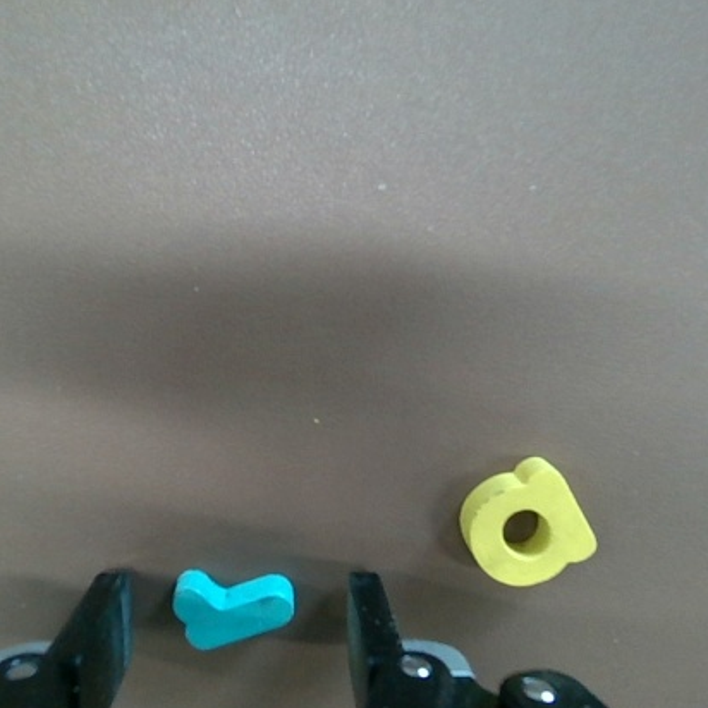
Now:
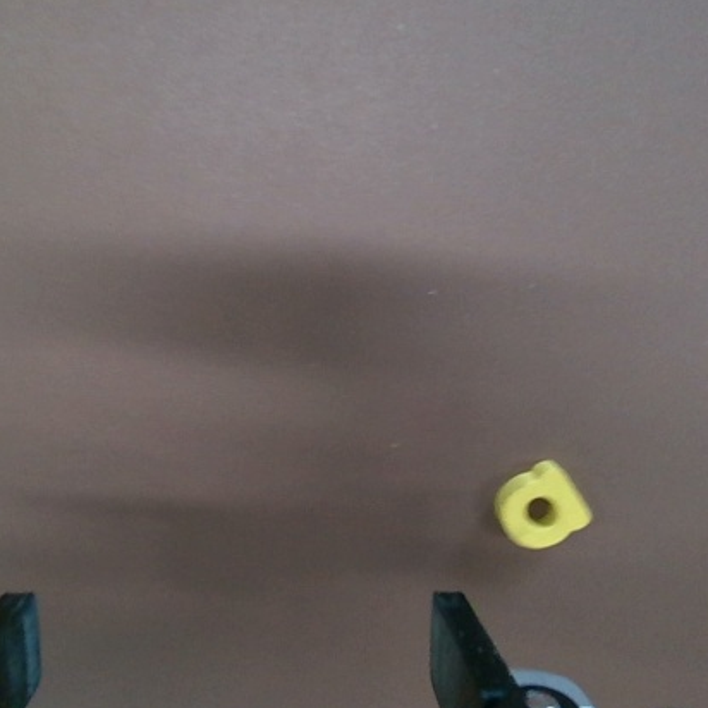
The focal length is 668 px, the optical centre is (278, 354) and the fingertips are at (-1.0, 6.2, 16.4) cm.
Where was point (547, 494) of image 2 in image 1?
[535, 507]
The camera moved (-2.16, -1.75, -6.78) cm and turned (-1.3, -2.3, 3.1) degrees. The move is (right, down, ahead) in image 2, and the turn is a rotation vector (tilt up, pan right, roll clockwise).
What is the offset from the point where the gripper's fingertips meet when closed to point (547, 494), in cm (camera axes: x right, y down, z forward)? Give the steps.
Match in image 1: (535, 507)
Lens distortion: small
Corrected for the turn = (535, 507) rotated by (1.3, 2.3, -3.1) degrees = (573, 479)
Disparity in x = 573 - 547 = 26 px
Pixels from centre = 573 - 278 = 295 px
Depth = (focal length × move right - pixels from centre × move ahead) / disparity = (668 × (-2.16) - 295 × (-6.78)) / 26 = (-1442.88 - (-2000.1)) / 26 = 557.22 / 26 = 21.4 cm
Right of the camera = (x - centre x) × depth / focal length = (547 - 278) × 21.4 / 668 = 8.6 cm
Down from the camera = (y - centre y) × depth / focal length = (494 - 354) × 21.4 / 668 = 4.5 cm
From the fingertips = (right, down, depth) - fingertips = (8.6, 4.5, 21.4) - (-1.0, 6.2, 16.4) = (9.6, -1.7, 5.0) cm
Would closing now pinch that exact spot? no
